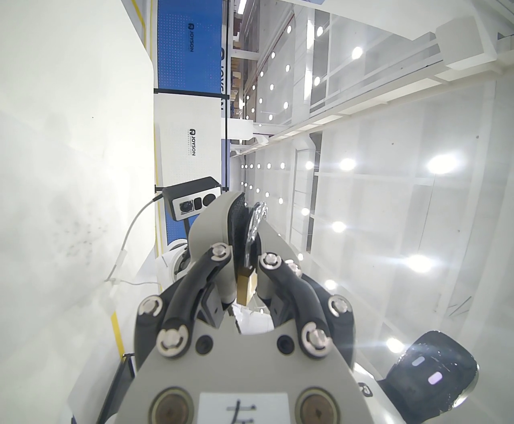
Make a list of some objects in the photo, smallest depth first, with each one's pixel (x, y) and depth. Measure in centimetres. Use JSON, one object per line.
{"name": "black and silver camera", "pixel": [184, 200], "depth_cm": 22.1}
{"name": "blue partition panel", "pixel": [189, 37], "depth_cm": 255.1}
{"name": "white partition panel", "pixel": [187, 127], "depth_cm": 285.6}

